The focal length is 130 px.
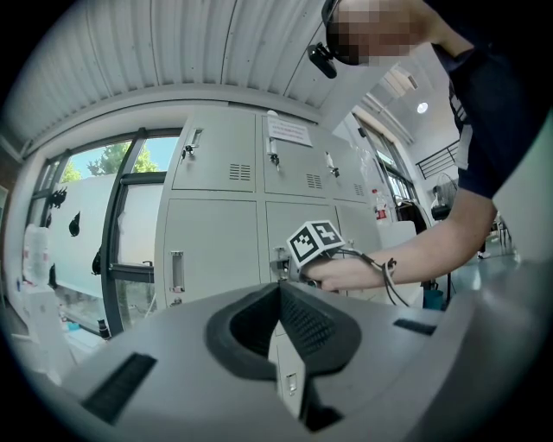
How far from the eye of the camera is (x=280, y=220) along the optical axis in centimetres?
40.9

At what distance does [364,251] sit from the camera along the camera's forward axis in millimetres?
499

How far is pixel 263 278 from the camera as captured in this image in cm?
34.5

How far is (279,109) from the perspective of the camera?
3.978 feet

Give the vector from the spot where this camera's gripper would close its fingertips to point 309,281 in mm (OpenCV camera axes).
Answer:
(57, 71, 135)

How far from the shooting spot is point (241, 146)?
436 millimetres

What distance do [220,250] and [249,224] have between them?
0.353 ft

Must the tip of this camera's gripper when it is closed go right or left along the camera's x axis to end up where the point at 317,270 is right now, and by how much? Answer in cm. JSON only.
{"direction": "right", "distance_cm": 6.8}

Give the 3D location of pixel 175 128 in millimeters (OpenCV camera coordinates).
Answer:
(-1176, -1066, 1090)

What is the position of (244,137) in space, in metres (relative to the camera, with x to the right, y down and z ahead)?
(-0.127, -0.322, 0.451)

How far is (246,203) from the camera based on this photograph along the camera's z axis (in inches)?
15.28

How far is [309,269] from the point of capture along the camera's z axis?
0.240 m

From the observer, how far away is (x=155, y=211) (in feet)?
2.904

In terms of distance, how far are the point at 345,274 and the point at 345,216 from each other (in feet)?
1.180

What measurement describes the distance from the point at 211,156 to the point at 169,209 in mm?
217

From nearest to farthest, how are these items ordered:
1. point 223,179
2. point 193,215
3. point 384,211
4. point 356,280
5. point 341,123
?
point 356,280 → point 193,215 → point 223,179 → point 384,211 → point 341,123

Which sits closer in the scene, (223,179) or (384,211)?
(223,179)

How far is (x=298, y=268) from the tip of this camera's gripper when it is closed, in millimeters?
133

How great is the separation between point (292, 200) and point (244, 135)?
1.053 ft

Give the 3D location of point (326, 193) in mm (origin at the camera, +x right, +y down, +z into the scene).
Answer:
(197, -107, 507)

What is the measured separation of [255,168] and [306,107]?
1.539 m

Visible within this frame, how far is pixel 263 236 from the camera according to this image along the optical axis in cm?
37.9

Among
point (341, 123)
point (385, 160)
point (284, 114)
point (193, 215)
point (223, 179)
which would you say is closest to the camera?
point (193, 215)

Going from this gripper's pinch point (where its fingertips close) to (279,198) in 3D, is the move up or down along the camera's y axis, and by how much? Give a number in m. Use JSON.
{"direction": "up", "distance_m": 0.124}

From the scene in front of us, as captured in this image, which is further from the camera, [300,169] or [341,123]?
[341,123]

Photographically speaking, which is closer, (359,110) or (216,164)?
(216,164)

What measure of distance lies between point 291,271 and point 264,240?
14.9 centimetres
